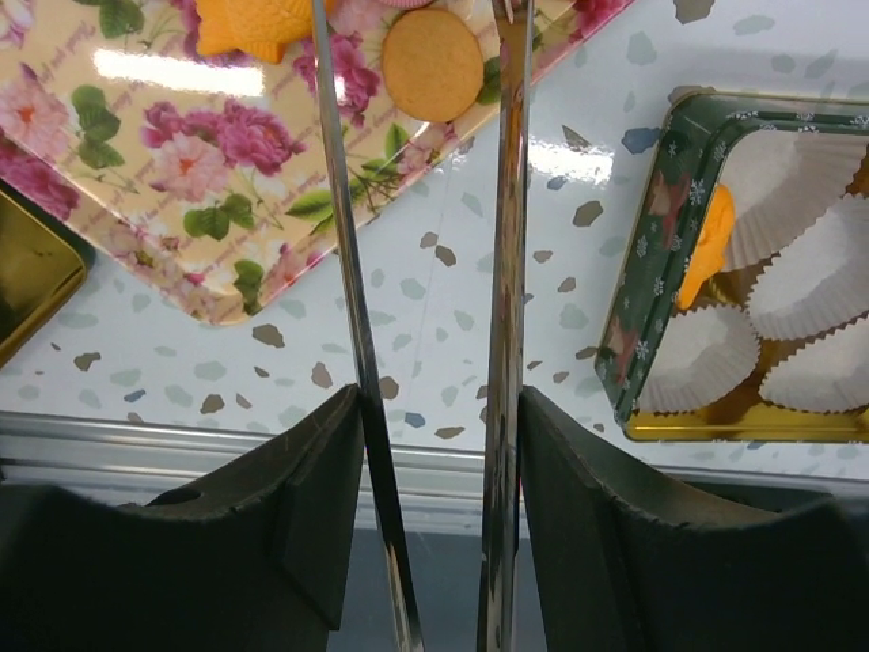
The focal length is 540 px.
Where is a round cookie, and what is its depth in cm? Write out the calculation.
Position in the image: (432, 57)
Opposite edges: (382, 65), (482, 65)
Span in the image = 482 - 382 = 100 px
Real span ≈ 4.1 cm
Distance from the camera = focal length · real span / span in the image = 540 · 4.1 / 100 = 22.1 cm
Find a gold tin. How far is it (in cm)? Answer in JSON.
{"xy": [44, 258], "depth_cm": 26.7}
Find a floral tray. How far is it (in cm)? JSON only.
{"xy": [179, 159], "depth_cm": 23.9}
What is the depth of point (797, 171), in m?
0.24
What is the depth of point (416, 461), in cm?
36.9
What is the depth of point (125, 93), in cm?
22.2
